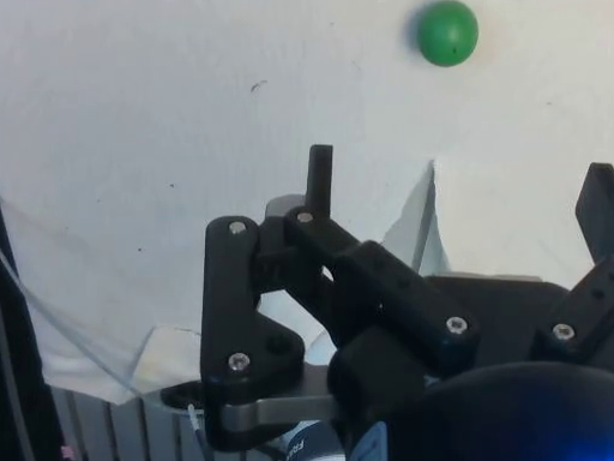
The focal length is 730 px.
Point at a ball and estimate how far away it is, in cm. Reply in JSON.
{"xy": [447, 31], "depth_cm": 48.7}
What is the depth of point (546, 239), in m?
0.650
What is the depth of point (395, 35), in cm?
53.0
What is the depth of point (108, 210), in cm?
65.4
